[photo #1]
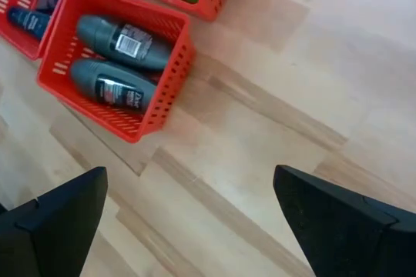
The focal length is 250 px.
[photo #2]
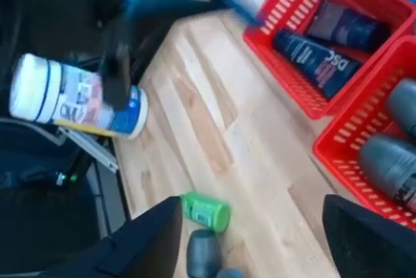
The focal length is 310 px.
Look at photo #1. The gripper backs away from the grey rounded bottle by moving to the right.
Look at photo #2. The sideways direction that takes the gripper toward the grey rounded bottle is right.
